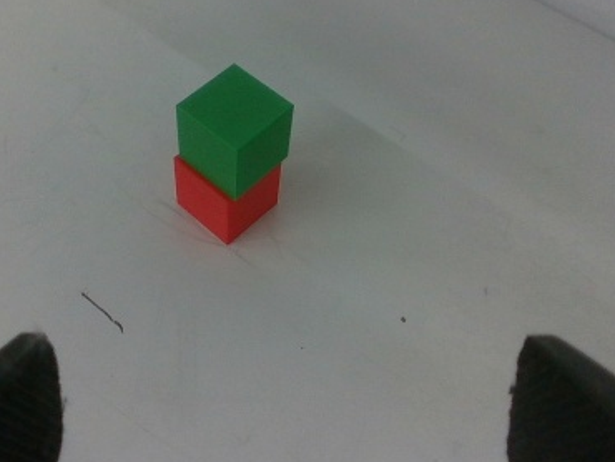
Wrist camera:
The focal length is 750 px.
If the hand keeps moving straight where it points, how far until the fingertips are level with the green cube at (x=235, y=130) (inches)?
12.3 in
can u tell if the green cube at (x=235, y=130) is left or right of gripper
left
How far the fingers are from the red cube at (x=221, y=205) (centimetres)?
35.8 cm
